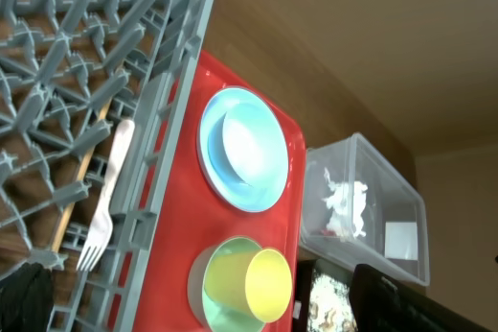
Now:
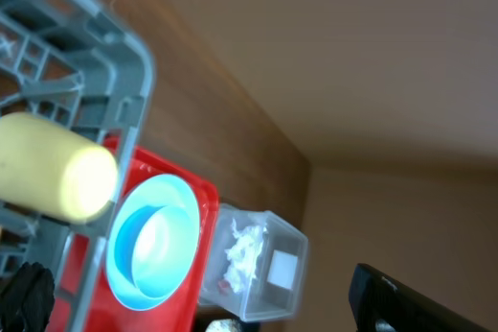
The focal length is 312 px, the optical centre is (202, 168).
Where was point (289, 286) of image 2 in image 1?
[413, 256]
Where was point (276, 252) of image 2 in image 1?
[389, 224]
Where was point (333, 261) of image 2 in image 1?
[474, 248]
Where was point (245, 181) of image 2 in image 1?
[332, 137]
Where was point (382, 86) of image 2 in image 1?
out of view
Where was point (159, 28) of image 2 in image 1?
out of view
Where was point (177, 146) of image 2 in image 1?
[254, 78]
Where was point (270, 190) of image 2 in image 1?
hidden
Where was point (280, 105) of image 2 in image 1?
[351, 60]
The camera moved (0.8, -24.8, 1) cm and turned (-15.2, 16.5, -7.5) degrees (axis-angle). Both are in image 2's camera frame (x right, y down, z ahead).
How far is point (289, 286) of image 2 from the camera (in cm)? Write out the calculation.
Match in image 1: (413, 256)
Lens distortion: small
Without the rotation = (413, 256) rotated by (15.2, -16.5, 7.5) degrees = (289, 182)
Disparity in y = 182 - 286 = -104 px
Pixels from centre = 182 - 168 = 14 px
Depth = (focal length * move down - pixels from centre * move ahead) / disparity = (312 * (-24.8) - 14 * 1) / (-104) = (-7737.6 - 14) / (-104) = -7751.6 / (-104) = 74.5 cm
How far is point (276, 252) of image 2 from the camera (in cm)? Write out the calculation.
Match in image 1: (389, 224)
Lens distortion: small
Without the rotation = (389, 224) rotated by (15.2, -16.5, 7.5) degrees = (278, 154)
Disparity in y = 154 - 252 = -98 px
Pixels from centre = 154 - 168 = -14 px
Depth = (focal length * move down - pixels from centre * move ahead) / disparity = (312 * (-24.8) - (-14) * 1) / (-98) = (-7737.6 - (-14)) / (-98) = -7723.6 / (-98) = 78.8 cm
